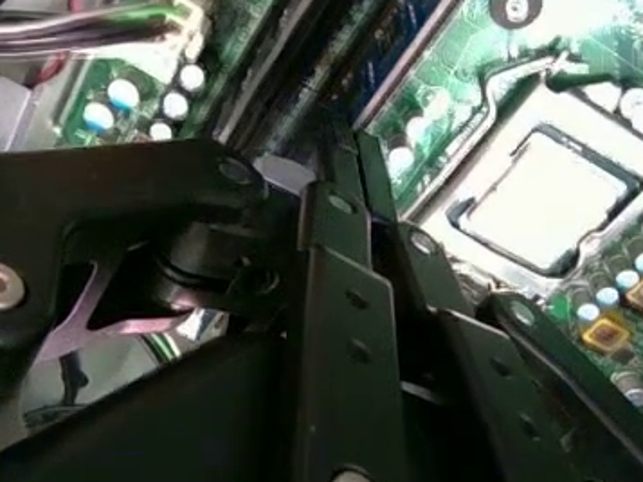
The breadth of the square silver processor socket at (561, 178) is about 55 millimeters.
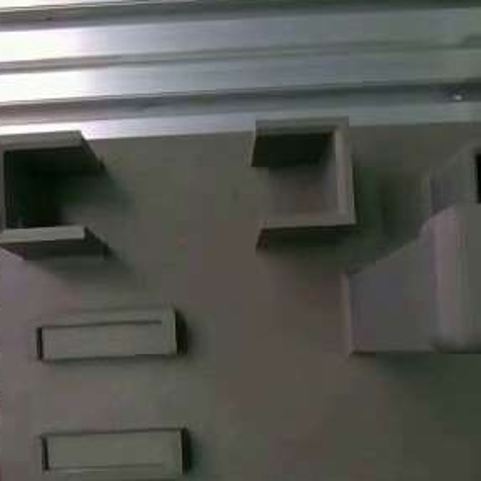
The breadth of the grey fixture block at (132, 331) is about 17 millimeters.
